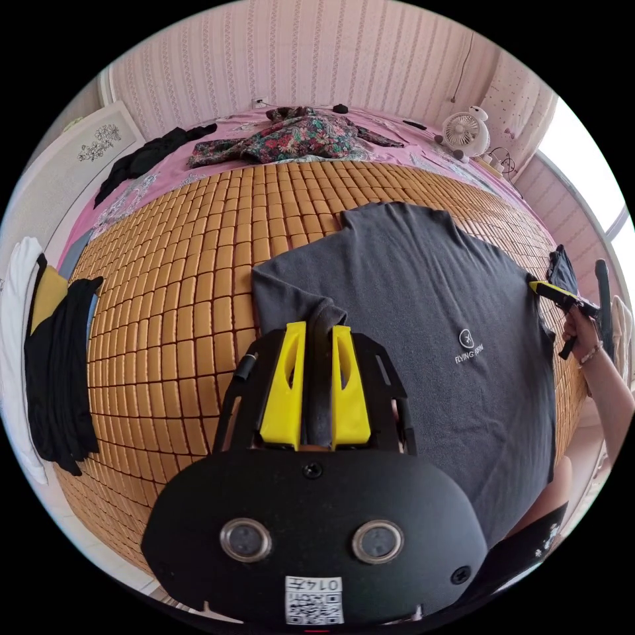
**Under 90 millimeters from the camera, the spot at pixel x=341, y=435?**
Yes.

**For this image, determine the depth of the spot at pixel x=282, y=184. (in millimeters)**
321 millimeters.

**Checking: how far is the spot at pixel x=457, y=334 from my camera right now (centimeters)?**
22.3 centimeters.

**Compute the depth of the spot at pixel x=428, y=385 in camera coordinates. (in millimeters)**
196 millimeters.

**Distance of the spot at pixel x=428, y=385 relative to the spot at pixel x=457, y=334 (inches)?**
3.6 inches.

